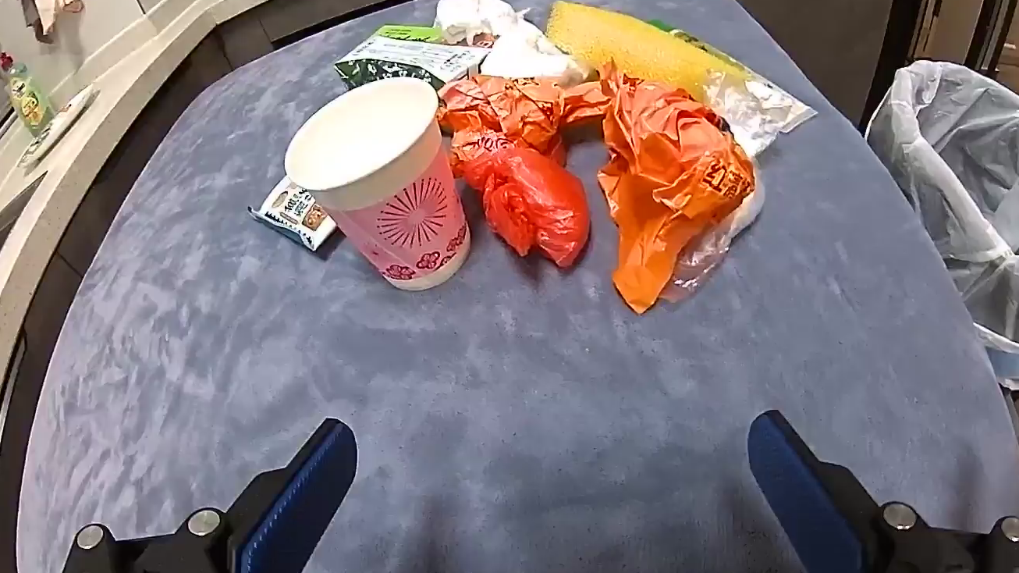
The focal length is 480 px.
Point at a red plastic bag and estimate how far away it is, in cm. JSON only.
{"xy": [536, 208], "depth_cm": 20.7}
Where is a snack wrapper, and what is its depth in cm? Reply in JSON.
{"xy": [294, 215], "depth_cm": 26.5}
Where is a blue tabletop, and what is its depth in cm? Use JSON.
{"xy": [470, 395], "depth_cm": 19.3}
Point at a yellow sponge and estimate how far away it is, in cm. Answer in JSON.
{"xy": [641, 44], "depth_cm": 24.9}
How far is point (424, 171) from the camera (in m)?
0.180
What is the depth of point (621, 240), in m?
0.214
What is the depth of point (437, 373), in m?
0.201
